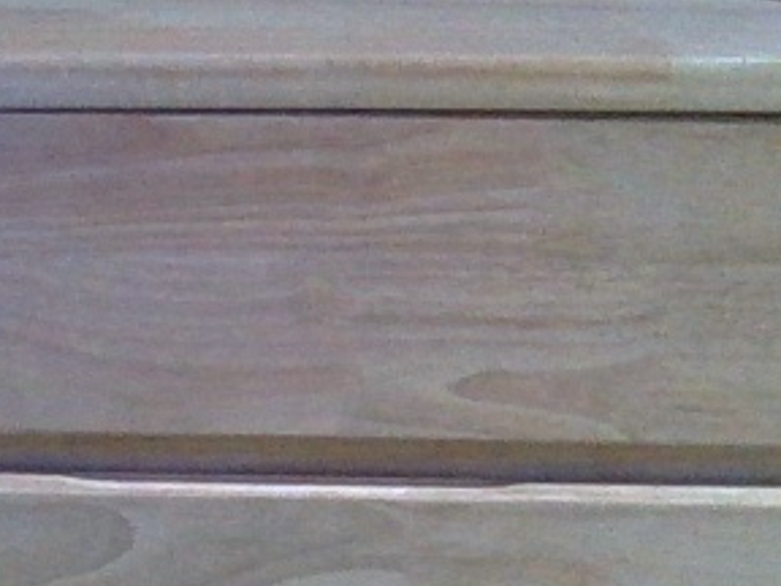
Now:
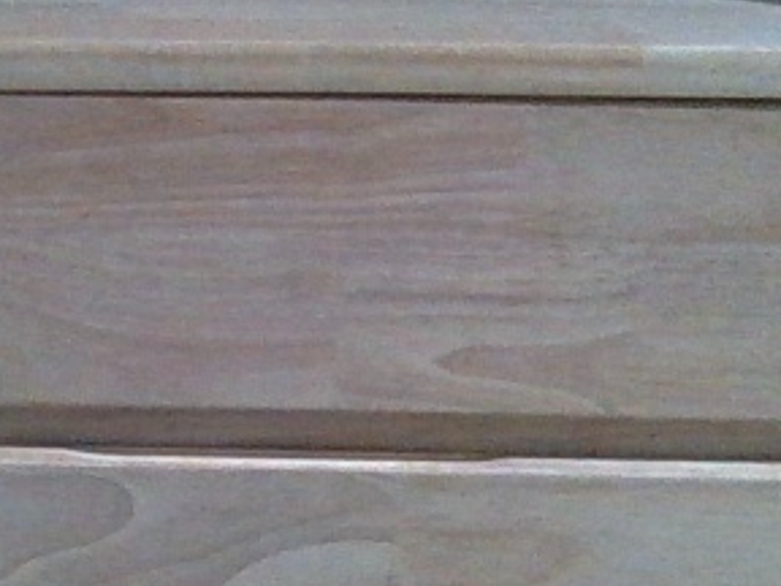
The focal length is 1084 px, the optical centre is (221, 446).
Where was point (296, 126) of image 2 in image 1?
[302, 143]
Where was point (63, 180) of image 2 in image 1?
[55, 201]
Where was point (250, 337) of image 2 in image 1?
[254, 363]
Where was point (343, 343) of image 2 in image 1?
[351, 368]
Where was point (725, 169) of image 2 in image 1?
[757, 187]
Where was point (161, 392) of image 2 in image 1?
[160, 418]
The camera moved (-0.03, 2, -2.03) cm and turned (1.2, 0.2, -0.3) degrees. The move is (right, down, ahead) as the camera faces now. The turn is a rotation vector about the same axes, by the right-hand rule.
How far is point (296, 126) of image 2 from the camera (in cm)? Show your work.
Match in image 1: (302, 143)
Lens distortion: small
With the camera's turn undone = (302, 143) rotated by (-1.2, -0.2, 0.3) degrees = (299, 168)
Disparity in y = 168 - 126 = 42 px
Pixels from centre = 168 - 446 = -278 px
Depth = (focal length * move down - pixels from centre * move ahead) / disparity = (1084 * 2 - (-278) * (-2.03)) / 42 = (2168 - 564.34) / 42 = 1603.66 / 42 = 38.2 cm
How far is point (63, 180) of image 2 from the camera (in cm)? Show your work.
Match in image 1: (55, 201)
Lens distortion: small
With the camera's turn undone = (55, 201) rotated by (-1.2, -0.2, 0.3) degrees = (53, 224)
Disparity in y = 224 - 180 = 44 px
Pixels from centre = 224 - 446 = -222 px
Depth = (focal length * move down - pixels from centre * move ahead) / disparity = (1084 * 2 - (-222) * (-2.03)) / 44 = (2168 - 450.66) / 44 = 1717.34 / 44 = 39.0 cm
